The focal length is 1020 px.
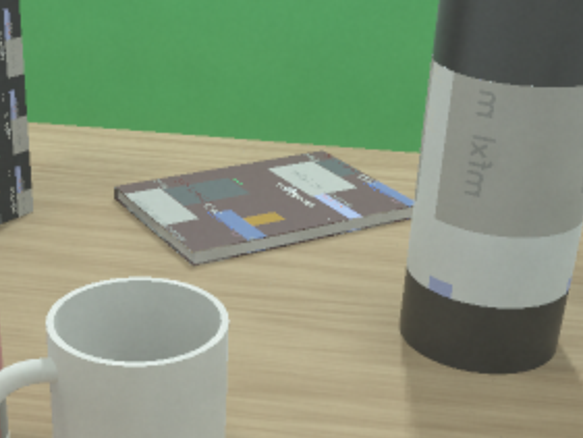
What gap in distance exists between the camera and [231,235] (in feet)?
2.170

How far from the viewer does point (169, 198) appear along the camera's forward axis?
71.4cm

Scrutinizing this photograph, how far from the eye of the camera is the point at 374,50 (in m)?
0.905

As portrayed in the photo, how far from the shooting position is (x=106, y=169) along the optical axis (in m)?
0.788

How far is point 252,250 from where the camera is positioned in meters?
0.663

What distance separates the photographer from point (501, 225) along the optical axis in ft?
1.668

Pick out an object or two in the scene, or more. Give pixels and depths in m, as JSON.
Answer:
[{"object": "mug", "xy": [123, 414], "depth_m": 0.389}]

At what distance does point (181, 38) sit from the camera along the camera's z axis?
918 mm
